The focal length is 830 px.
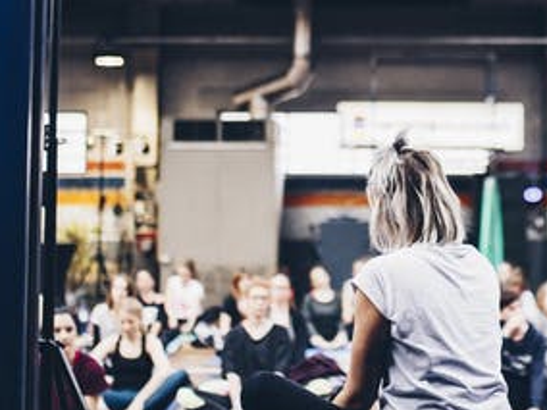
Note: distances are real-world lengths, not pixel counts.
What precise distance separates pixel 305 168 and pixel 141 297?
315 centimetres

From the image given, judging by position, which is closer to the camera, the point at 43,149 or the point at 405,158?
the point at 405,158

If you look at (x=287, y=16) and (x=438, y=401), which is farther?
(x=287, y=16)

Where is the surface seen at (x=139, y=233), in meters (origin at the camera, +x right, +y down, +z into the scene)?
(-1.66, 0.37, 10.99)

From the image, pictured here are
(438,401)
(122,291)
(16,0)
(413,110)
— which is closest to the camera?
(438,401)

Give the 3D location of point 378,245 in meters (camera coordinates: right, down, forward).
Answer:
(0.29, 0.11, 2.30)

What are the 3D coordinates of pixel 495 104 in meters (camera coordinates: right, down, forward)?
(2.66, -1.20, 9.71)

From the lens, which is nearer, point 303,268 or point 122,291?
point 122,291

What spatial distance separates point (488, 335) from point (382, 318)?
0.29 meters

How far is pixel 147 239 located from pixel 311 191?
2.24 metres

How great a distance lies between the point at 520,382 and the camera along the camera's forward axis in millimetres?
5198

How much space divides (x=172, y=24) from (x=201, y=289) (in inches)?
151

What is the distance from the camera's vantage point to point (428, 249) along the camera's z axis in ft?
7.08

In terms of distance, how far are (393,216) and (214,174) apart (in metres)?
8.38

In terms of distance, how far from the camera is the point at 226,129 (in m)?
10.8

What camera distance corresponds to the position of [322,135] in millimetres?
11478

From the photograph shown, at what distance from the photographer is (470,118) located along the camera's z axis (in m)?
9.55

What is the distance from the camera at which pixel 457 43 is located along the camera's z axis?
10043 millimetres

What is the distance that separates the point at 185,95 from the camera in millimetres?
11547

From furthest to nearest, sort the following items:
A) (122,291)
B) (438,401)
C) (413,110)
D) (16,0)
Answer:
(413,110) > (122,291) > (16,0) > (438,401)

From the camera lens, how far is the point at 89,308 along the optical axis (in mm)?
10628

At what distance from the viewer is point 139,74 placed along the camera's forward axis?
1139 centimetres

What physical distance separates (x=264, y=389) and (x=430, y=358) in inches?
18.8
